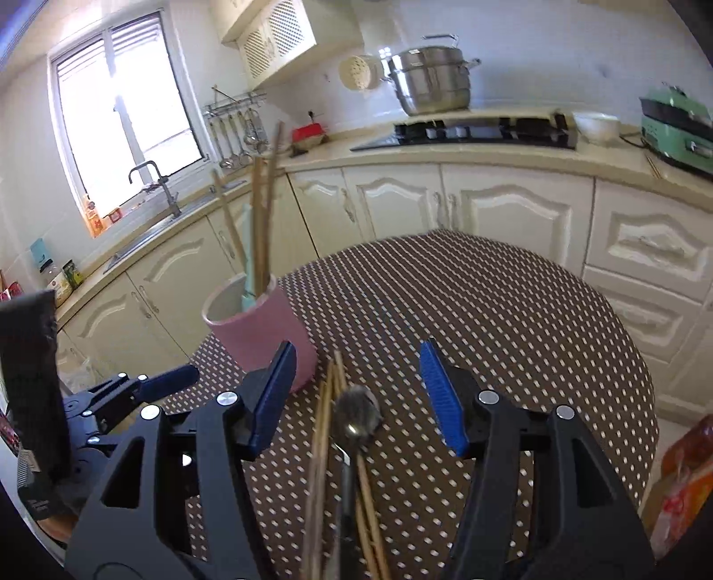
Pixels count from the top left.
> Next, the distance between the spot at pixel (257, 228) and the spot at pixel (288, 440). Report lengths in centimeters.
19.6
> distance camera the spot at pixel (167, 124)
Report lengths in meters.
1.159
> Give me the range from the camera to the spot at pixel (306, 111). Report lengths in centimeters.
154.7
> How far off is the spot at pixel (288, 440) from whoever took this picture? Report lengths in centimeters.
21.9
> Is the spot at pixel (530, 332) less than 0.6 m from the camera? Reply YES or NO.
YES.
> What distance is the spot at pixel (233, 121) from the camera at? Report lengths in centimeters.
136.9
